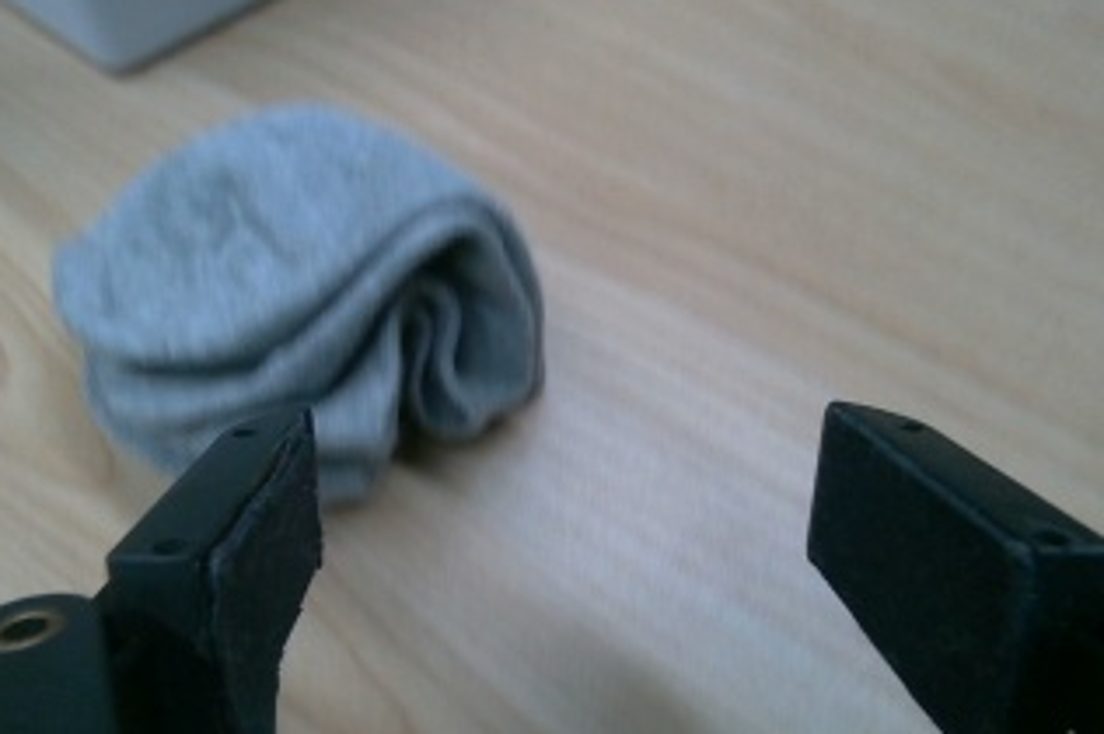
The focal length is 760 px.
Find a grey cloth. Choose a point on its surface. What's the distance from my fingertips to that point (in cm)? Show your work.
Where the fingertips would meet: at (561, 442), depth ~ 11.2 cm
Grey cloth: at (298, 270), depth ~ 12.4 cm
Forward = object depth - fingertip depth = 12.4 - 11.2 = 1.2 cm
Right of the fingertips ~ -4.2 cm
Down from the fingertips ~ -2.7 cm
Straight-line distance = sqrt(forward**2 + right**2 + down**2) = sqrt(1.2**2 + (-4.2)**2 + (-2.7)**2) = 5.1 cm
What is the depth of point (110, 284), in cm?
13.8
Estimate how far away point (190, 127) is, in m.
0.203
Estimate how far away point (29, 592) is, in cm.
13.6
